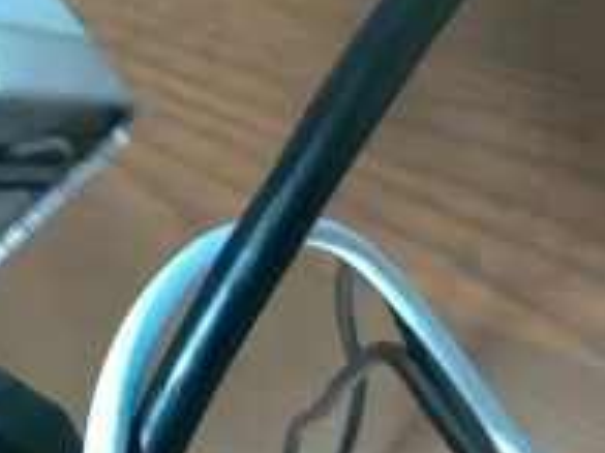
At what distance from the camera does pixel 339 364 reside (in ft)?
1.264

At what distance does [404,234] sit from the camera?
1.271ft

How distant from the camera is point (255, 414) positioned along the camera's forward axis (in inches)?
15.54

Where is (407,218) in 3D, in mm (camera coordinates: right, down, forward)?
(36, -3, 388)

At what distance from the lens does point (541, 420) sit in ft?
1.143

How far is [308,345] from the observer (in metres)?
0.393

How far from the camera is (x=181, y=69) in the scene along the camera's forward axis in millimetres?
458

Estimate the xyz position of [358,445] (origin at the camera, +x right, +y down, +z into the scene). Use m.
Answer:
(0.018, 0.078, 0.374)

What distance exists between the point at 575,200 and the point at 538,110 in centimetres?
3.6

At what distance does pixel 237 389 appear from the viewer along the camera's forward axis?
0.401 meters

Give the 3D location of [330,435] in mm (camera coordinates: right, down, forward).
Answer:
(8, 76, 379)

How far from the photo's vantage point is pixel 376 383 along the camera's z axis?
14.85 inches

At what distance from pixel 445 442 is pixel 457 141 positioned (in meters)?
0.108

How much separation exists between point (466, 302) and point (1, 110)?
11.24 inches

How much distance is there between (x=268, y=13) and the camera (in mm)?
443
